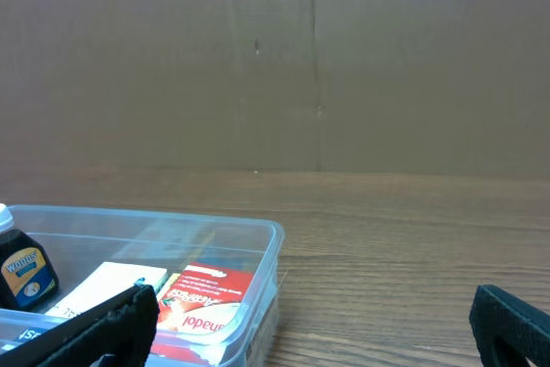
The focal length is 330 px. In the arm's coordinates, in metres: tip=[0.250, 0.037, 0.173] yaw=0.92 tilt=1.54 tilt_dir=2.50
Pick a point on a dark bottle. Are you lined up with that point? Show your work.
Dark bottle: at (21, 275)
Going straight down, the gripper lands: below the picture
Gap right in the picture ≈ -0.299 m
Gap up in the picture ≈ 0.182 m
Picture right, in the arm's axes = (cos(yaw), sin(yaw)) = (cos(0.92), sin(0.92)) = (0.606, 0.796)
Picture up, in the arm's axes = (-sin(yaw), cos(yaw)) = (-0.796, 0.606)
Move = gap right × picture right + gap up × picture up = -0.299 × (0.606, 0.796) + 0.182 × (-0.796, 0.606) = (-0.326, -0.128) m
New position = tip + move = (0.250, 0.037) + (-0.326, -0.128) = (-0.076, -0.091) m
Distance to move = √((-0.326)² + (-0.128)²) = 0.350 m
Lined up (within 0.02 m)? 0.350 ≥ 0.02, so no
